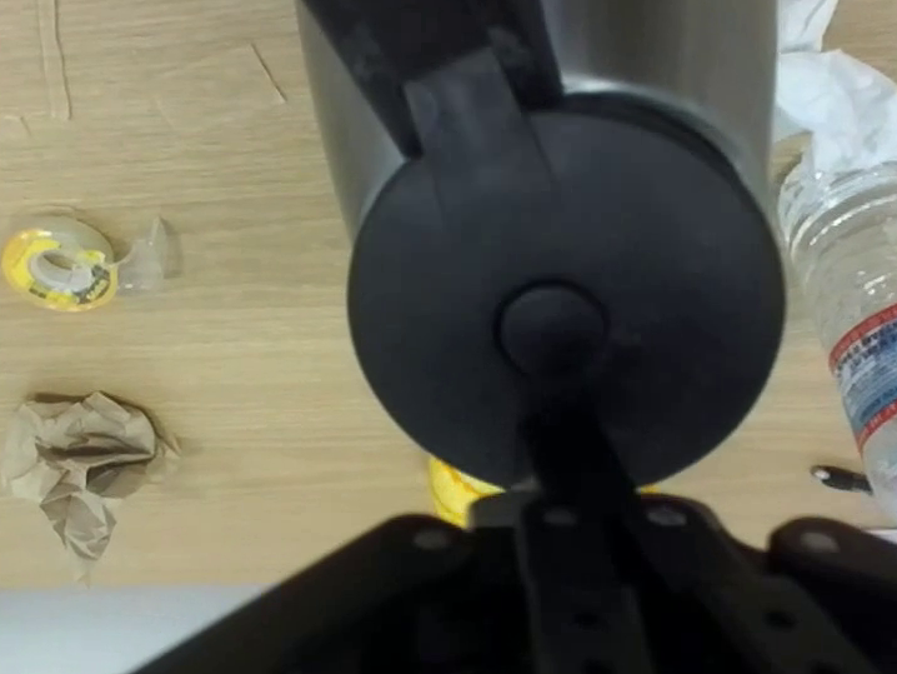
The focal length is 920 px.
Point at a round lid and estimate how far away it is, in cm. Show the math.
Position in the image: (597, 295)
Edge pixels: (347, 296), (783, 292)
Size in the image = √((783 - 347)² + (296 - 292)²) = 436 px
Physical size ≈ 7.2 cm
Depth = focal length × physical size / size in the image = 920 × 7.2 / 436 = 15.2 cm
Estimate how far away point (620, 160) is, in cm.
13.8
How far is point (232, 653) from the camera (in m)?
0.097
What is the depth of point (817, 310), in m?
0.351
